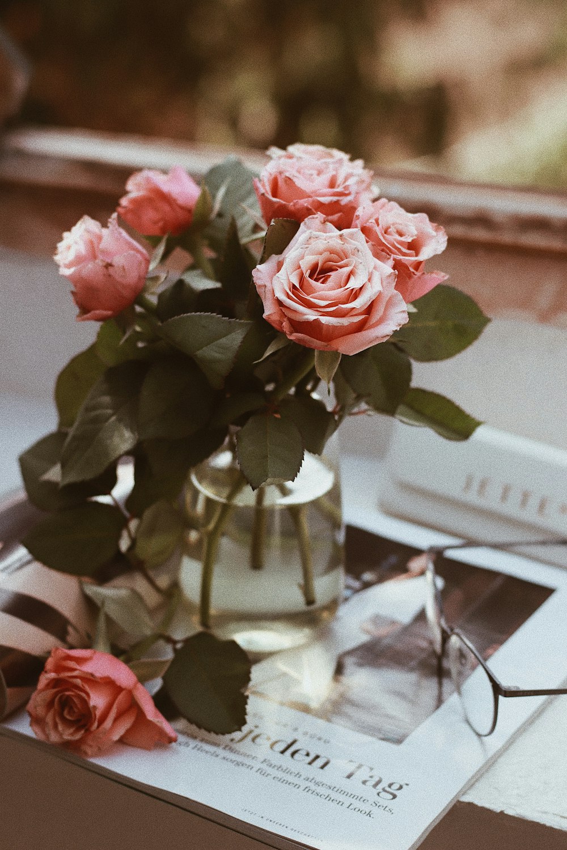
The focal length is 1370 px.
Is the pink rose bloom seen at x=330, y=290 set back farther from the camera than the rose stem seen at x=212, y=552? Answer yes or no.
no
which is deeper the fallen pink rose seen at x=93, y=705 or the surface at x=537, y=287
the surface at x=537, y=287
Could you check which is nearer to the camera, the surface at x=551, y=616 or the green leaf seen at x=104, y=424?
the green leaf seen at x=104, y=424
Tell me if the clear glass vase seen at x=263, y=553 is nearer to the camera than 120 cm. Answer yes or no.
yes
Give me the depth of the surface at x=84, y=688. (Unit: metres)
0.588 m
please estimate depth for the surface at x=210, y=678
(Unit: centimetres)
60.9 cm
